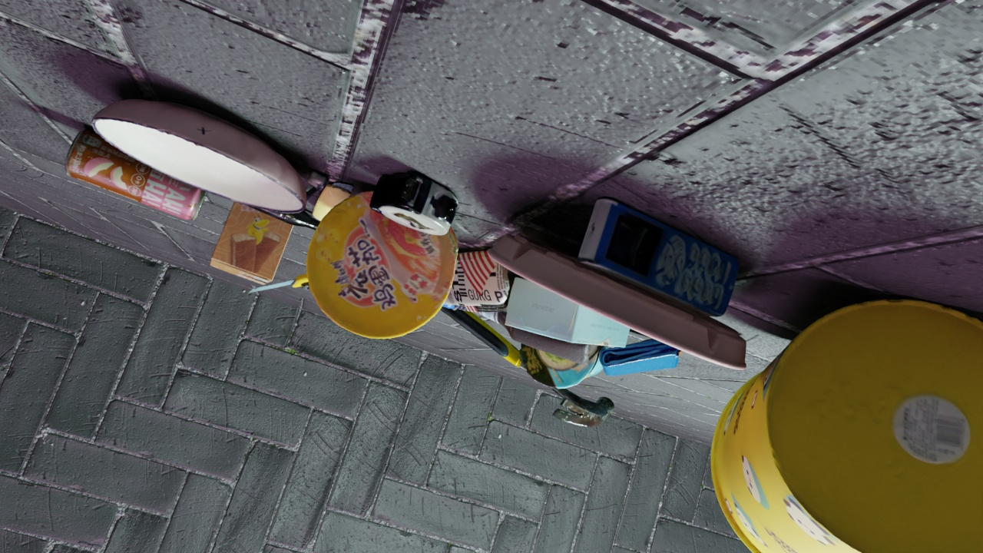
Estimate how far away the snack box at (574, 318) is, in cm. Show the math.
Edge pixels: (508, 299), (627, 339)
Actual span ~ 13.3 cm
Apparent span = sqrt((627 - 508)**2 + (339 - 299)**2) = 126 px
Focal length ~ 700 px
Depth = focal length * actual span / apparent span = 700 * 13.3 / 126 = 73.9 cm
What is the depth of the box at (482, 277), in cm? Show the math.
Edge pixels: (443, 306), (512, 277)
Actual span ~ 8.6 cm
Apparent span = sqrt((512 - 443)**2 + (306 - 277)**2) = 75 px
Depth = focal length * actual span / apparent span = 700 * 8.6 / 75 = 80.3 cm
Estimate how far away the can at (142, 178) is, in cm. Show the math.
Edge pixels: (69, 148), (202, 201)
Actual span ~ 16.7 cm
Apparent span = sqrt((202 - 69)**2 + (201 - 148)**2) = 143 px
Depth = focal length * actual span / apparent span = 700 * 16.7 / 143 = 81.7 cm
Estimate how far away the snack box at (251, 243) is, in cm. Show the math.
Edge pixels: (264, 213), (239, 276)
Actual span ~ 8.7 cm
Apparent span = sqrt((264 - 239)**2 + (276 - 213)**2) = 68 px
Depth = focal length * actual span / apparent span = 700 * 8.7 / 68 = 89.6 cm
